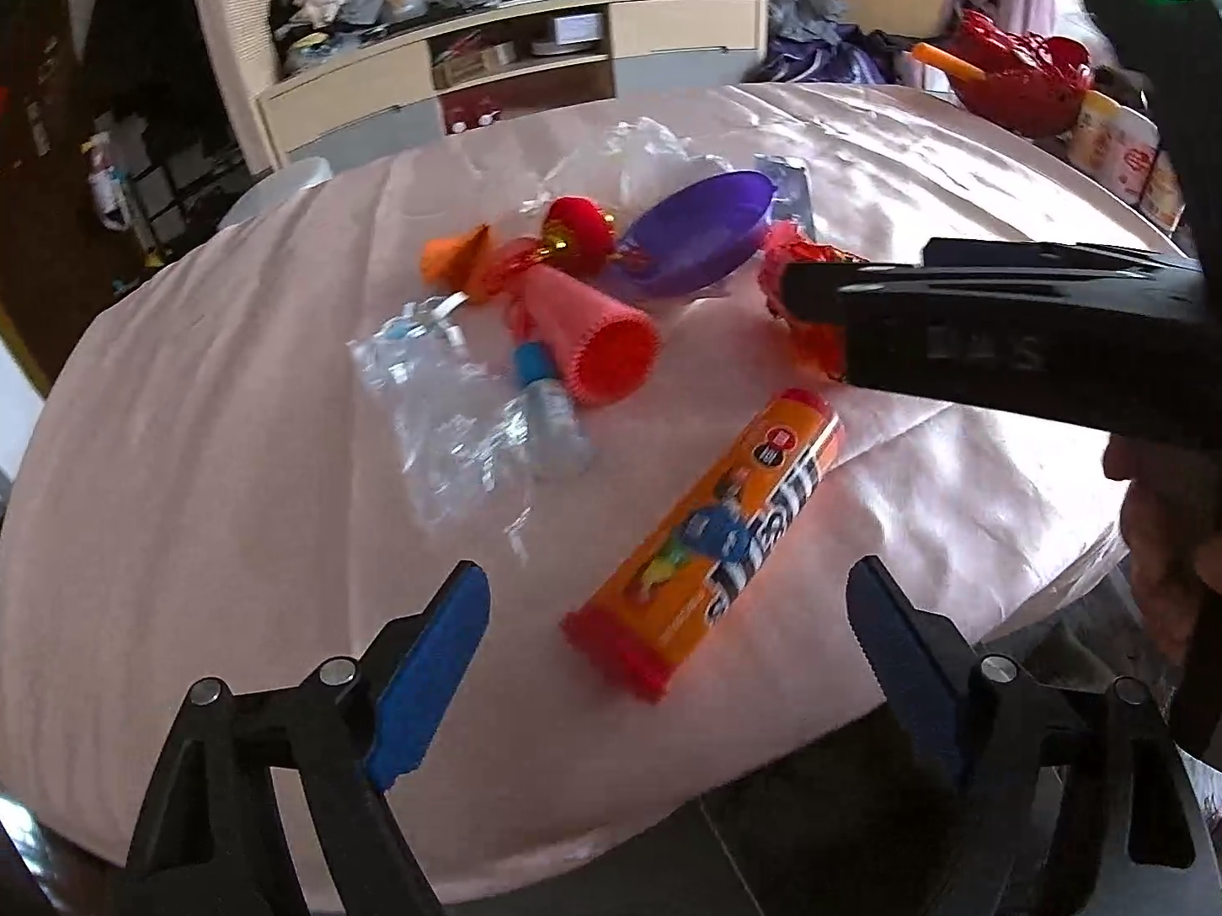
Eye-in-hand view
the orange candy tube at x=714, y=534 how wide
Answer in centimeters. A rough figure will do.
3 centimetres
